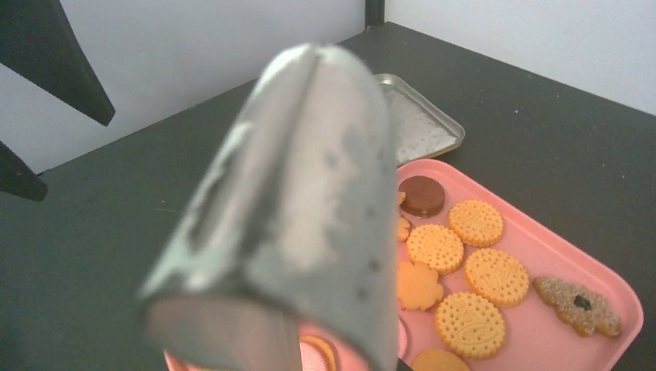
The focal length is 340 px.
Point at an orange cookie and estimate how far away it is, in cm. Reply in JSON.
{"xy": [474, 219], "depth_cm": 29.8}
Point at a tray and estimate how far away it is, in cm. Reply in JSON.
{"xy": [431, 134], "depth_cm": 38.8}
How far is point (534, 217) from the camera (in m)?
0.309
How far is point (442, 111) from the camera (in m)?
0.404
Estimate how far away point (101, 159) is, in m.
0.430
